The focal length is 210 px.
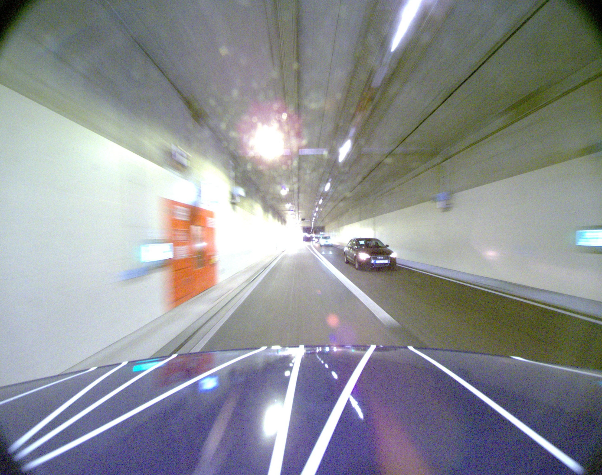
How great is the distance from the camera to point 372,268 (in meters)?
10.1

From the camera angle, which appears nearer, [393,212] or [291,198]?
[393,212]

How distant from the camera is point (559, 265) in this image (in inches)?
192

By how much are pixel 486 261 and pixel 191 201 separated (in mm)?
9130

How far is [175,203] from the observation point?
4.85 metres

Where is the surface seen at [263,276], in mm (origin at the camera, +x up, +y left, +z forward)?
(-1642, 1739, 9378)

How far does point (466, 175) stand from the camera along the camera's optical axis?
24.6ft

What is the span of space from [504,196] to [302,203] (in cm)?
1605

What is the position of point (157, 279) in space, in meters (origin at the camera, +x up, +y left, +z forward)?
(-0.79, 2.86, 4.18)

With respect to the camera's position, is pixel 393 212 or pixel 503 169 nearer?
pixel 503 169

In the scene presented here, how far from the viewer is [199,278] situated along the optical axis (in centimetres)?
590

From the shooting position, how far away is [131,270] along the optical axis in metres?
3.53

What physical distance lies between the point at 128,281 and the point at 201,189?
3.15m

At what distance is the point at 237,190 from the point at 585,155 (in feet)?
34.0

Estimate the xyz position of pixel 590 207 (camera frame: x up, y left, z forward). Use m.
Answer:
(0.67, -5.87, 4.31)

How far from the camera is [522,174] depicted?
18.5ft

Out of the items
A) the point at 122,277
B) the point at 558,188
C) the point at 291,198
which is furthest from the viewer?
the point at 291,198

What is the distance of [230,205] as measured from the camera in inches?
332

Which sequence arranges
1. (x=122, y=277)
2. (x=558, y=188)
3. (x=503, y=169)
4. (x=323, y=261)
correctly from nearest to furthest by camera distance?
1. (x=122, y=277)
2. (x=558, y=188)
3. (x=503, y=169)
4. (x=323, y=261)

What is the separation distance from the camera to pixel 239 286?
24.4 feet

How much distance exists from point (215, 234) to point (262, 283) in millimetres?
2488

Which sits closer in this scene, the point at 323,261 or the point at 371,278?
the point at 371,278

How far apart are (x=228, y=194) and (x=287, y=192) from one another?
23.9 ft
